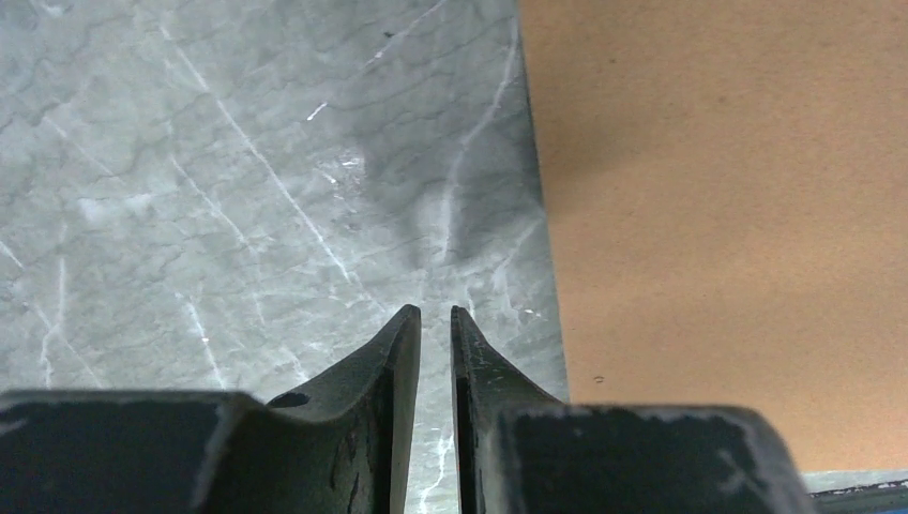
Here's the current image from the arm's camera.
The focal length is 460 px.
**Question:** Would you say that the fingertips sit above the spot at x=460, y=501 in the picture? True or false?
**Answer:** true

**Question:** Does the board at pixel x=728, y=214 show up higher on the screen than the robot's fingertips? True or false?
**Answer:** true

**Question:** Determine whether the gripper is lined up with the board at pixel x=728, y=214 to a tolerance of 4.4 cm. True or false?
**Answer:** false

